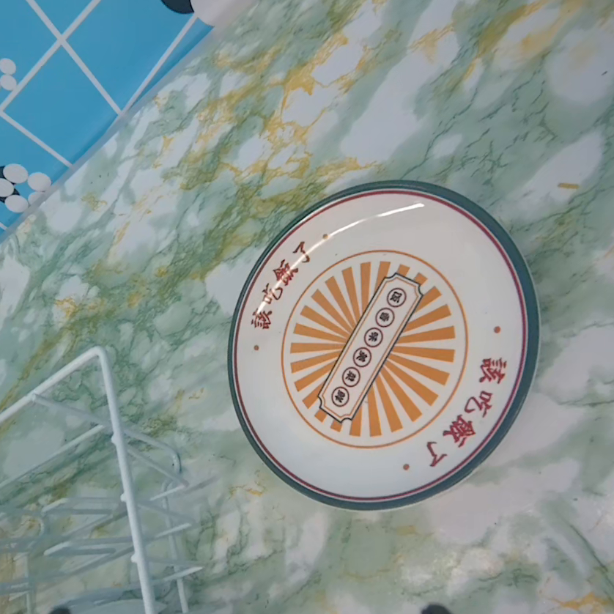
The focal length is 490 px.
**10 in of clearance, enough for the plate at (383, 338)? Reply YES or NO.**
YES.

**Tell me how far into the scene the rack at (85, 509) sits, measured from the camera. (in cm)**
38.5

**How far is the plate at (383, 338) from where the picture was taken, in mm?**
284

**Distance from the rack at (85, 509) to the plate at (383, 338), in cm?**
25.9

